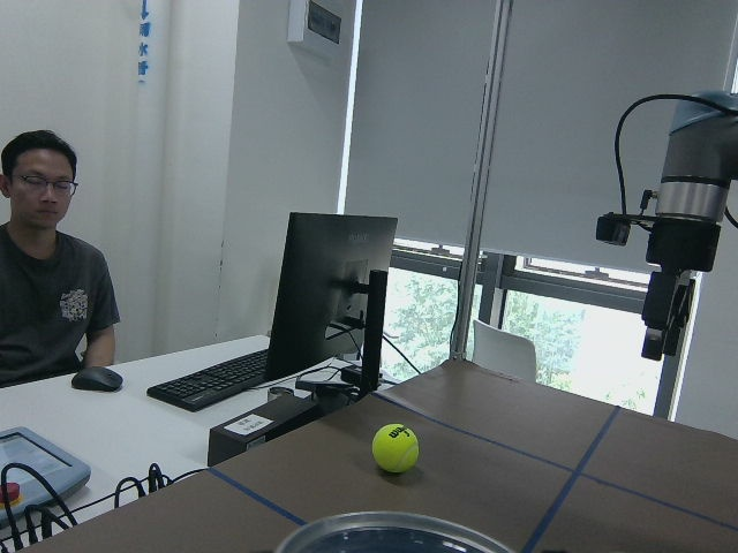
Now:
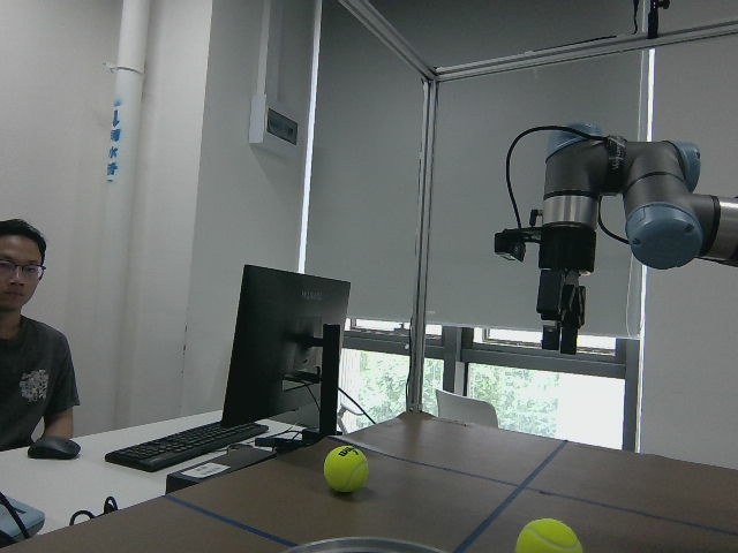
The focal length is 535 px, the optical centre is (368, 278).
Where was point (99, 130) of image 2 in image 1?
[128, 23]
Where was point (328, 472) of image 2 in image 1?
[376, 452]
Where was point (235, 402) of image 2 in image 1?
[279, 356]
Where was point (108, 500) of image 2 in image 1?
[152, 467]
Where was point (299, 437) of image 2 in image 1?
[338, 377]
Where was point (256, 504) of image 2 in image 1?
[304, 485]
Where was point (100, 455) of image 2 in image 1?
[143, 390]
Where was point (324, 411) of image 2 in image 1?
[368, 364]
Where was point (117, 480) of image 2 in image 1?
[161, 422]
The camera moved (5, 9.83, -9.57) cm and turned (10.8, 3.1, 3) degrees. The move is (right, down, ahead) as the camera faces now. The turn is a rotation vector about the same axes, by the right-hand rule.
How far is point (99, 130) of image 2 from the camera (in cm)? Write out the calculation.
Same point in image 1: (128, 23)
Lens distortion: small
With the camera's turn undone = (128, 23) rotated by (-10.8, -3.1, -3) degrees = (100, 146)
Shift in y = 146 - 130 = 16 px
Pixels from centre = 146 - 278 = -132 px
Depth = (focal length * move down - pixels from centre * move ahead) / shift = (535 * 9.83 - (-132) * (-9.57)) / 16 = (5259.05 - 1263.24) / 16 = 3995.81 / 16 = 249.7 cm
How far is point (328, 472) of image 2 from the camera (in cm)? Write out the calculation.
Same point in image 1: (376, 452)
Lens distortion: small
With the camera's turn undone = (376, 452) rotated by (-10.8, -3.1, -3) degrees = (359, 572)
Shift in y = 572 - 472 = 100 px
Pixels from centre = 572 - 278 = 294 px
Depth = (focal length * move down - pixels from centre * move ahead) / shift = (535 * 9.83 - 294 * (-9.57)) / 100 = (5259.05 - (-2813.58)) / 100 = 8072.63 / 100 = 80.7 cm
